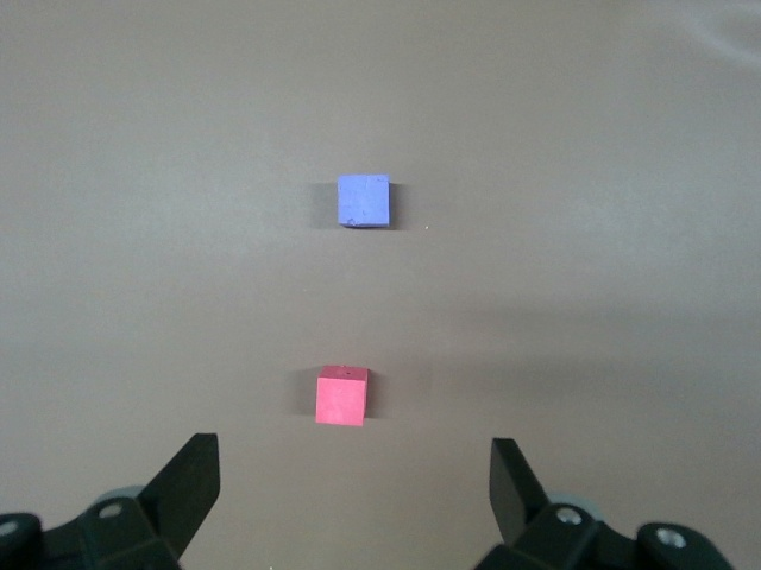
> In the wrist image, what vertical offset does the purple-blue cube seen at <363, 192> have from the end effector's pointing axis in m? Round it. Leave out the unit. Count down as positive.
-0.14
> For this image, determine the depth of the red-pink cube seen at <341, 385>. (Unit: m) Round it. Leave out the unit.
0.57
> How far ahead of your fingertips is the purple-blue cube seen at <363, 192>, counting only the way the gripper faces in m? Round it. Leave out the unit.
0.40
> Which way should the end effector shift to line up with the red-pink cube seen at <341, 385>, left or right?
left
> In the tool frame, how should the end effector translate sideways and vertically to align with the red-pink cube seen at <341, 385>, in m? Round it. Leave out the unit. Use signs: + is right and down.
-0.04, 0.09
